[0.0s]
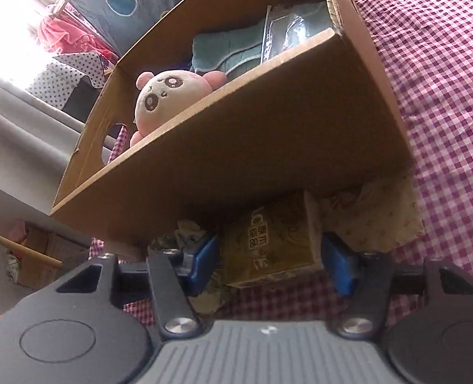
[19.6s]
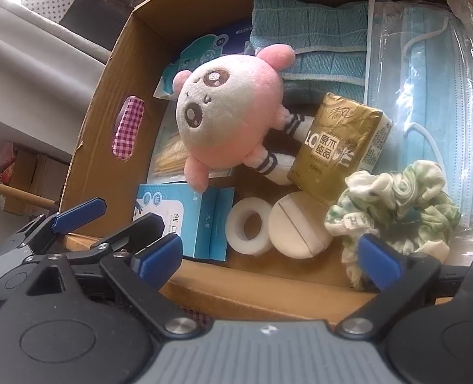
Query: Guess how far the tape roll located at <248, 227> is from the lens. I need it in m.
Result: 0.265 m
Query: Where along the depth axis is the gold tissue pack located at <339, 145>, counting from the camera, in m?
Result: 0.195 m
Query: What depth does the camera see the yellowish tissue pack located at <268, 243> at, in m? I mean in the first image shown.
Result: 0.217 m
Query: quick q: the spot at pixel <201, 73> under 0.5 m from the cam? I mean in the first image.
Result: yep
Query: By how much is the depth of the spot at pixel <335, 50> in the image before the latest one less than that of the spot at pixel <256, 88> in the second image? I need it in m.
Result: 0.094 m
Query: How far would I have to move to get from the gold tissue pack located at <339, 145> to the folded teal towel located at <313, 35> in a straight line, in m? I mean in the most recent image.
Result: 0.131 m
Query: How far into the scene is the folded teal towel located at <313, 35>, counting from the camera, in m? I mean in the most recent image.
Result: 0.251 m
